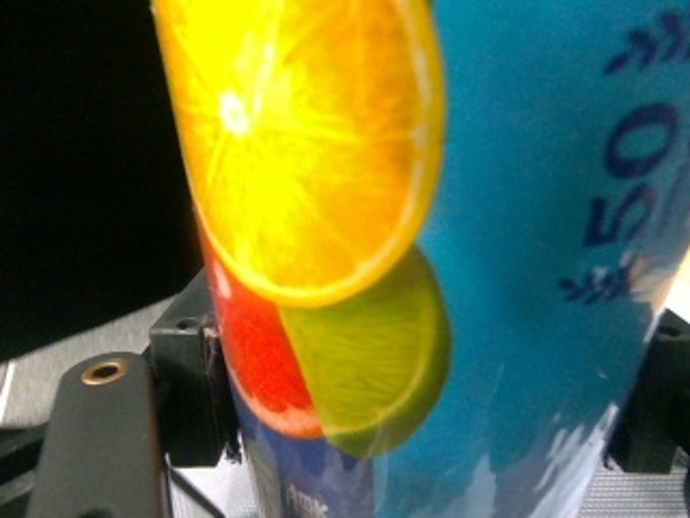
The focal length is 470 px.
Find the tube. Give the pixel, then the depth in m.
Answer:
(503, 216), 0.040 m

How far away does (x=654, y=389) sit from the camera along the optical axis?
7.2 cm

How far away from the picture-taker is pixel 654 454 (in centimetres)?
7.6

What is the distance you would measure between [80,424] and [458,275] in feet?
0.165

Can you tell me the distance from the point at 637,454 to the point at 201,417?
73 mm

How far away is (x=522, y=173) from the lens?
38mm

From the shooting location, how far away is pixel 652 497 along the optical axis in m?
0.290

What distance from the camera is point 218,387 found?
7.7cm

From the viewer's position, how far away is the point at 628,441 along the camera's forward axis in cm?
7.6

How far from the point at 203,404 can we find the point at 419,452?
39 millimetres

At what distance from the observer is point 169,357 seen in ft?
0.245

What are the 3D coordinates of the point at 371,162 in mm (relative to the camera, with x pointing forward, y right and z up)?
(39, 2, 8)

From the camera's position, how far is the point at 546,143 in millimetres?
37

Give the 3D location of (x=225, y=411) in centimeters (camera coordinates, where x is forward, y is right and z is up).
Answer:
(7.9, -2.0, -2.6)
